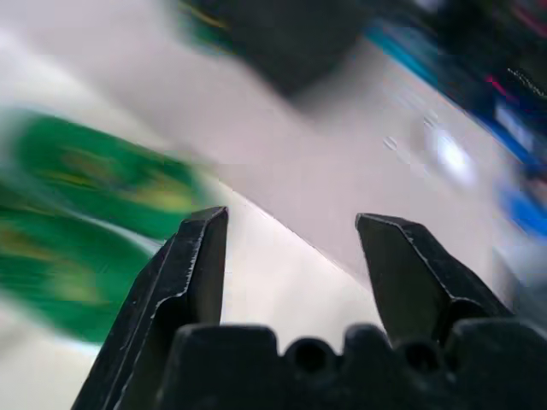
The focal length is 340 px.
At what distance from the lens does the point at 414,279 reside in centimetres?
7.4

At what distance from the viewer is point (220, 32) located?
13.81 inches

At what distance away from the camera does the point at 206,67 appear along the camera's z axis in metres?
0.369

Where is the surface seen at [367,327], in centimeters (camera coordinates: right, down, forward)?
(1.8, 2.3, 6.2)

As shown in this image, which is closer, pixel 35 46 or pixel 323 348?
pixel 323 348

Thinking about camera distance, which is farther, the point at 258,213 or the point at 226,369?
the point at 258,213

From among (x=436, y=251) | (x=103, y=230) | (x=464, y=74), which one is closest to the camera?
(x=436, y=251)

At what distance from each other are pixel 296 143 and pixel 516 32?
0.796 m

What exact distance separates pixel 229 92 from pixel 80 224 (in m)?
0.208

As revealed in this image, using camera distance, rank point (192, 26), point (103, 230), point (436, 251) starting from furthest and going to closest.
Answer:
point (192, 26), point (103, 230), point (436, 251)

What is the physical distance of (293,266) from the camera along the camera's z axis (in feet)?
0.907

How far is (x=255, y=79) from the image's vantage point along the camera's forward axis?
39.0 centimetres

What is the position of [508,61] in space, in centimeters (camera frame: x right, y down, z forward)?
(58.2, -35.2, 81.6)

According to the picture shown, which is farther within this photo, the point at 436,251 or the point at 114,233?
the point at 114,233

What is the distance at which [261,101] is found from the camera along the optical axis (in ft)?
1.227

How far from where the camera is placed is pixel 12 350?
18.3 cm

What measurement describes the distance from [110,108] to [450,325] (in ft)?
0.991

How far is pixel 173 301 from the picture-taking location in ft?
0.205

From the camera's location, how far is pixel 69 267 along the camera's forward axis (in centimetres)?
21.3

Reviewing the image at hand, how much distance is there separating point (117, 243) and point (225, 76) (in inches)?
8.96

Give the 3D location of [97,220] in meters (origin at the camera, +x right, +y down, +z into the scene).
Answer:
(-0.120, 0.011, 0.233)

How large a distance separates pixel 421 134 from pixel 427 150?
1.13 inches

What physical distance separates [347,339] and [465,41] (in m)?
1.003
